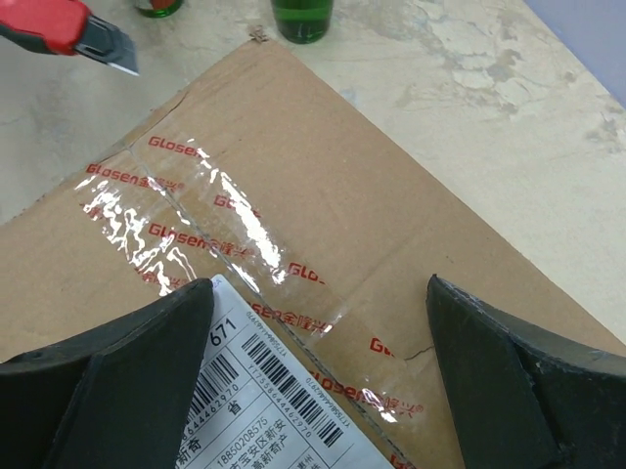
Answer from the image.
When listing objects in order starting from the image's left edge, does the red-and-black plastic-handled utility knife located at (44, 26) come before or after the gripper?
before
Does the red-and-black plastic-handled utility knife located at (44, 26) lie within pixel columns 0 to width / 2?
yes
